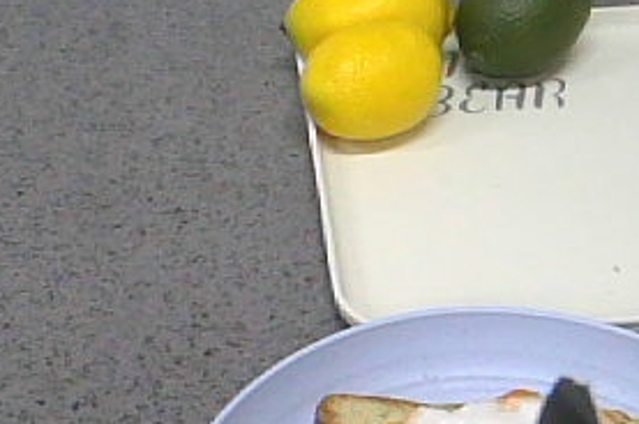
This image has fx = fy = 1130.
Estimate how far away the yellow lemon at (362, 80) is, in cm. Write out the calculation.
True span ≈ 6.8 cm
Edge pixels: (301, 80), (439, 80)
Apparent span = 439 − 301 = 138 px
Distance from the camera = focal length × true span / apparent span = 1130 × 6.8 / 138 = 55.7 cm
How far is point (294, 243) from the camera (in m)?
0.52
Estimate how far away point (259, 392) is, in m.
0.40
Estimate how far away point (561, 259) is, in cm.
49.8
